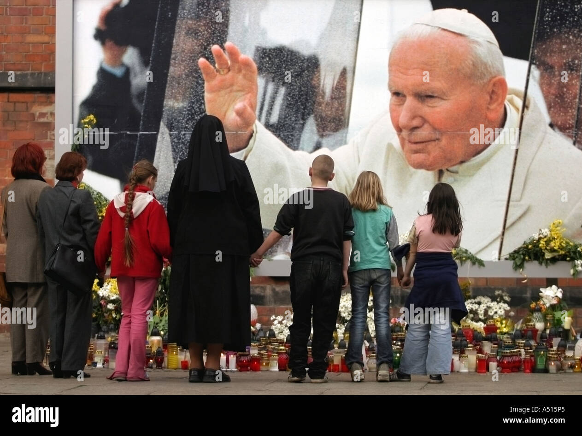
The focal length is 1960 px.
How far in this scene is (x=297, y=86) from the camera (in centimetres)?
2311

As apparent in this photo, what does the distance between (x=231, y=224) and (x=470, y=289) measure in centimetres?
842

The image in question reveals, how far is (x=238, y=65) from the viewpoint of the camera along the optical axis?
76.3 feet

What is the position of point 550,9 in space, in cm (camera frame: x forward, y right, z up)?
(2310, 307, 246)

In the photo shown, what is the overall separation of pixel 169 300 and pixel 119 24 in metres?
9.10

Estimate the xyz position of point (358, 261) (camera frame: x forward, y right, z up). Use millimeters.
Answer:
(15852, 545, -351)

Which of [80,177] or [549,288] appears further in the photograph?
[549,288]

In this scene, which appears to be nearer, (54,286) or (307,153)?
(54,286)

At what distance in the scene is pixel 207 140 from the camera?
14.6 m

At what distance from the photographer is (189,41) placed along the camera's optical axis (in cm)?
2339

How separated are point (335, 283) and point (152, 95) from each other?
28.3 feet

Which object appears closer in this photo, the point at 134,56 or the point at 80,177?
the point at 80,177

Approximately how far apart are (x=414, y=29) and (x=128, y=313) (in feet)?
29.3

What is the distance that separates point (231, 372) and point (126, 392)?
420 centimetres

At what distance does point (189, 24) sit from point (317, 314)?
8856 millimetres

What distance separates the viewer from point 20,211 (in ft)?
53.8

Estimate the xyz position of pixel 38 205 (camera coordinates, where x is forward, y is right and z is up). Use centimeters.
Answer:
(1603, -207, 11)

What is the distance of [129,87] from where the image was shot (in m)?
23.4

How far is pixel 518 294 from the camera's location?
901 inches

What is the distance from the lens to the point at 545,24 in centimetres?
2305

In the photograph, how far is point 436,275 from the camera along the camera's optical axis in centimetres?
1544
